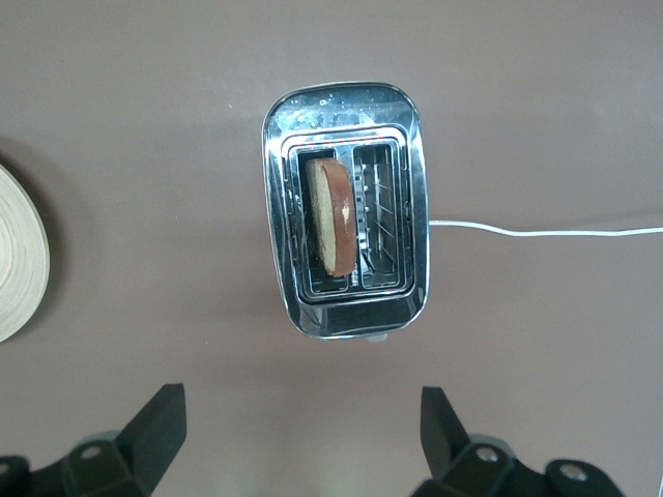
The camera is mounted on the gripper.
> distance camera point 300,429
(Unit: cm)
64.1 cm
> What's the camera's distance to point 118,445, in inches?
4.5 in
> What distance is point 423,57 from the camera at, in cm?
53.3 cm
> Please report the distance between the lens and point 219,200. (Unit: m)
0.558 m
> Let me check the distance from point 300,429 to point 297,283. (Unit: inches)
13.8 in
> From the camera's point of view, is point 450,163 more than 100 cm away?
nope
